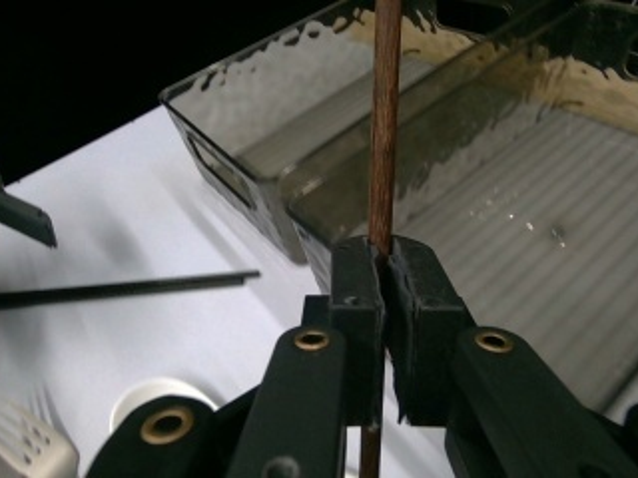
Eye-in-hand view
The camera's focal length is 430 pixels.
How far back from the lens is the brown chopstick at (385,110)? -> 8.8 cm.
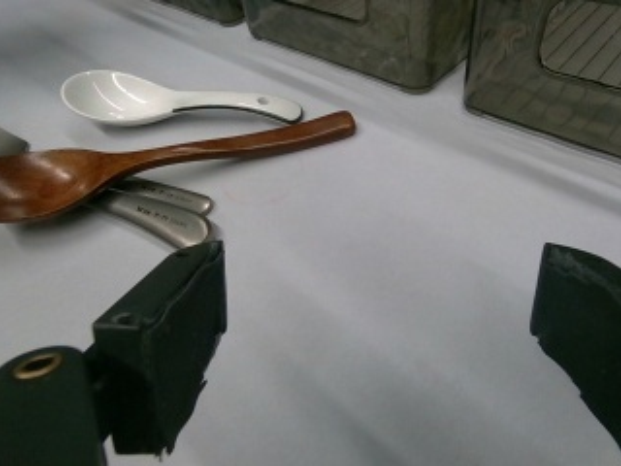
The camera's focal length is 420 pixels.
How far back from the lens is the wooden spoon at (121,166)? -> 19.4 cm.
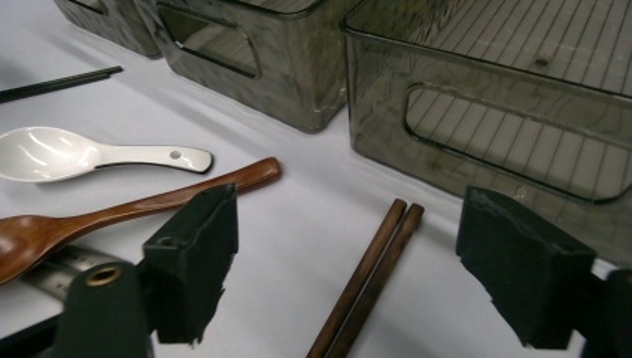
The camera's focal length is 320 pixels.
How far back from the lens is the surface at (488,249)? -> 8.2 cm.
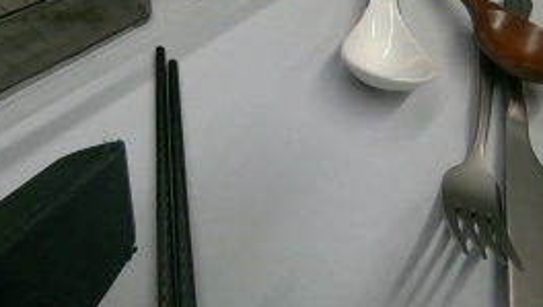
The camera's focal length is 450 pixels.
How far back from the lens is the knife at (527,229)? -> 15.7 cm.
